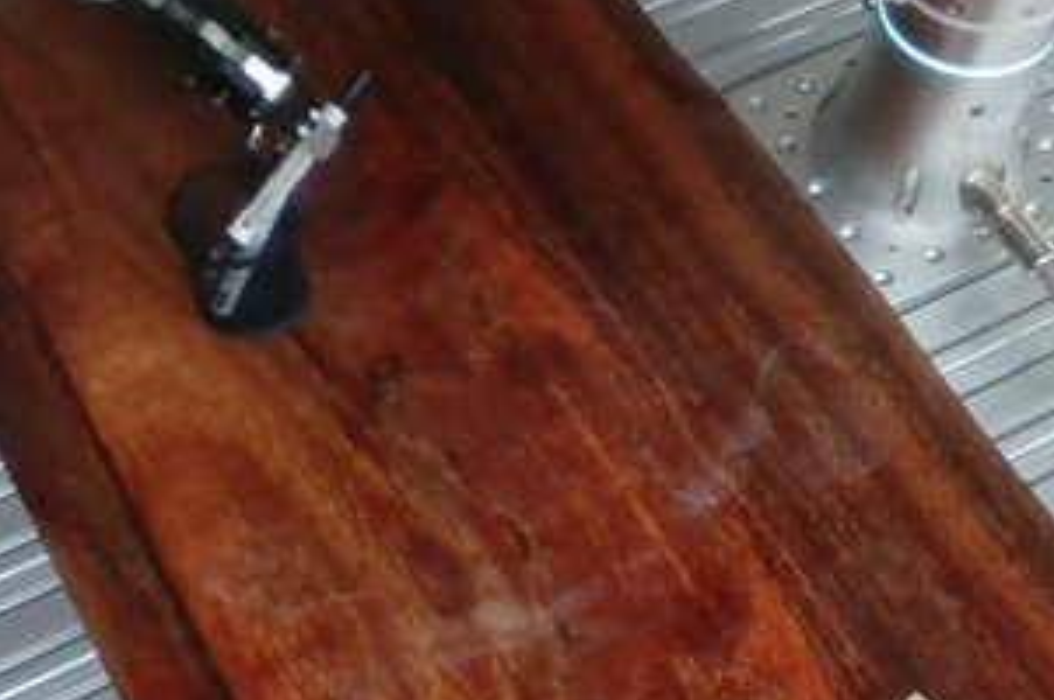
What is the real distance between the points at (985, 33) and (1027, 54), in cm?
4.4
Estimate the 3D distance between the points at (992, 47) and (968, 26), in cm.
2.5
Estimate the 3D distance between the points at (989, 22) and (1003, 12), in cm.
1.2
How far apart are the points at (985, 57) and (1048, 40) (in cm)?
4.9
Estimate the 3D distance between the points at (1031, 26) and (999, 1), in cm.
3.8
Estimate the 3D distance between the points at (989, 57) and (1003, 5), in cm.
4.8
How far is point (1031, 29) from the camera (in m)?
1.045
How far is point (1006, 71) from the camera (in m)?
1.076
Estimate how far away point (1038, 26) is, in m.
1.044
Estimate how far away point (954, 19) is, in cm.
104.0
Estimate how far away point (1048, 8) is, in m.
1.032
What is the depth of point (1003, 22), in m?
1.033
